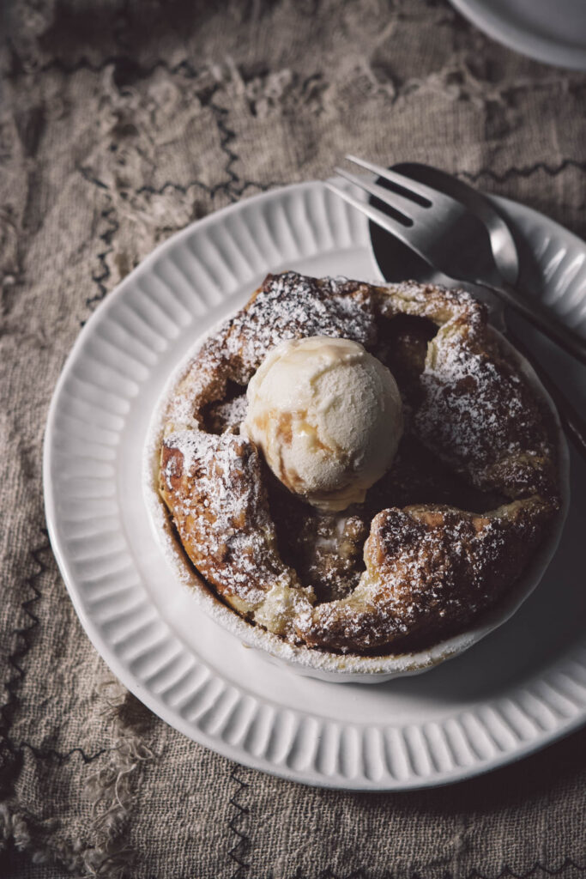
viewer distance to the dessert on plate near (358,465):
33.6 centimeters
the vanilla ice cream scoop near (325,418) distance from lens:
33.2 centimeters
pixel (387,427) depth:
33.8 centimeters
